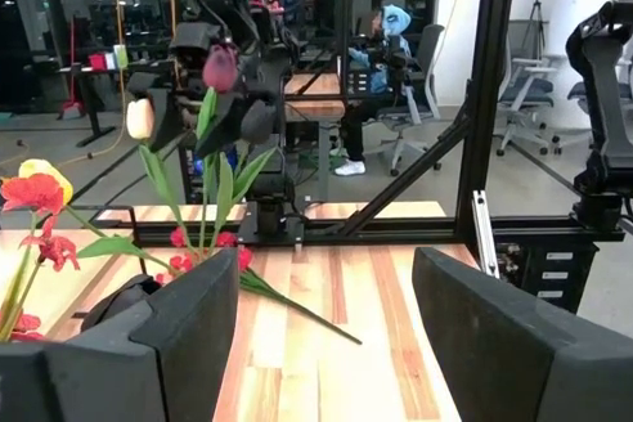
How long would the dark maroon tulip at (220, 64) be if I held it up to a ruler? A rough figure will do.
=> 5 centimetres
